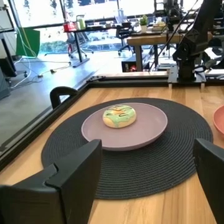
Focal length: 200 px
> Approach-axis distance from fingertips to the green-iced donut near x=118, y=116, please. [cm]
Estimated 35.1 centimeters.
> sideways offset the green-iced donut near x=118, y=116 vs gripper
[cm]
Probably 4.0 centimeters to the left.
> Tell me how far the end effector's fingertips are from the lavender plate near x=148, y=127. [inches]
14.4 inches from the fingertips.
